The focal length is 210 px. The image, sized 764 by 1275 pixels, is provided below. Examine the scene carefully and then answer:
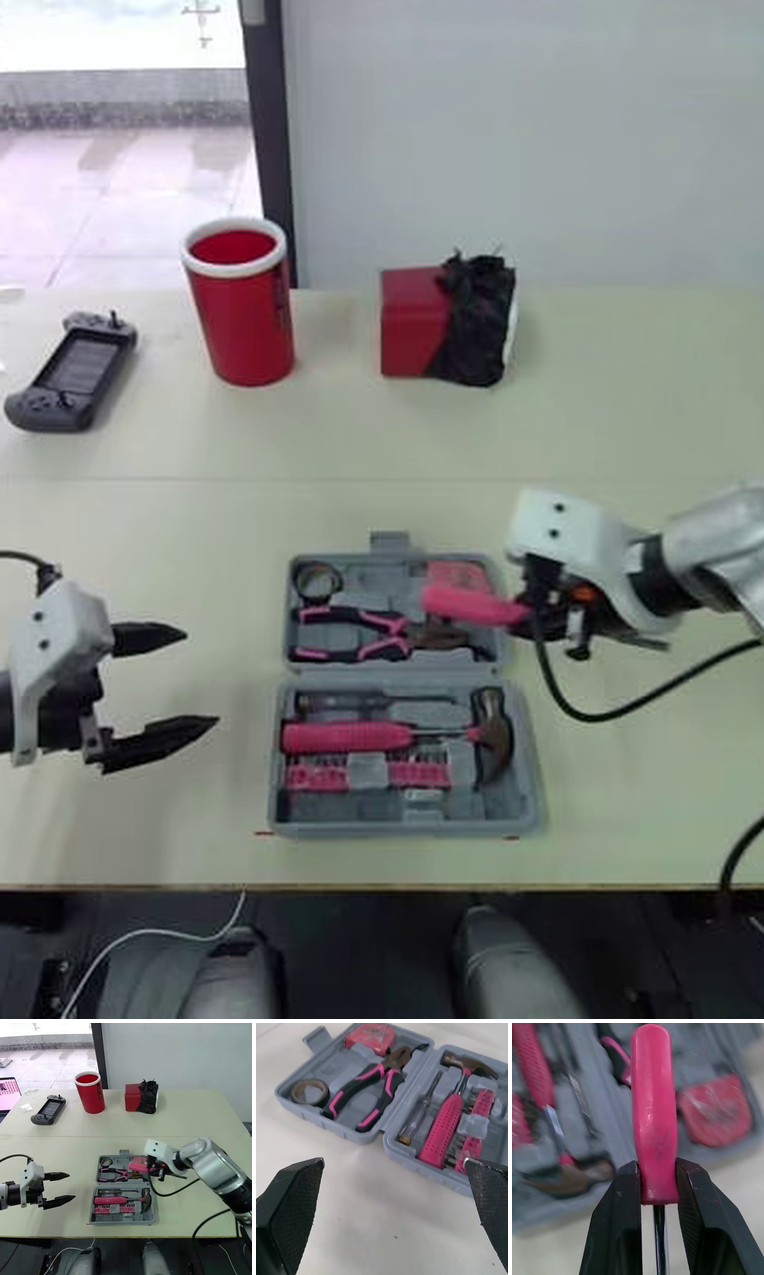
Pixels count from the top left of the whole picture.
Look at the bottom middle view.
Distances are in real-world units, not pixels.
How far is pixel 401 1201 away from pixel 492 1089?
7.12 inches

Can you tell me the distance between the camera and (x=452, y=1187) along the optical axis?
0.187m

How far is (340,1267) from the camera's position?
151 mm

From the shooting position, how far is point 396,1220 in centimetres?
17.4

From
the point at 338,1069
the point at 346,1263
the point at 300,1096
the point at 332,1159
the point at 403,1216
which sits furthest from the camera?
the point at 338,1069

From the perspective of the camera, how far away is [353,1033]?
285 mm

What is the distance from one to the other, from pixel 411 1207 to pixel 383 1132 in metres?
0.076

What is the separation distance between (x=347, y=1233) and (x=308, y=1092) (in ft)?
0.513

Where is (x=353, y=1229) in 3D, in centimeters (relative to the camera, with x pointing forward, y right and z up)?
(16.7, -2.4, -6.5)

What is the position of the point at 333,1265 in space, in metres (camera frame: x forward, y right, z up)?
(0.151, -0.036, -0.087)

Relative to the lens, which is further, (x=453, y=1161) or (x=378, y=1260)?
(x=453, y=1161)

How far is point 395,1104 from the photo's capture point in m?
0.222

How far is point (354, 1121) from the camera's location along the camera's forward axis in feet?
0.704

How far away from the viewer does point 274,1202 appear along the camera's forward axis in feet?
0.198

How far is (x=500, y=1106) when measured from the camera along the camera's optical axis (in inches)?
9.45

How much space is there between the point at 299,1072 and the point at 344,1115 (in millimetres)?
80

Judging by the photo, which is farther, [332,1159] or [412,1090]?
[412,1090]
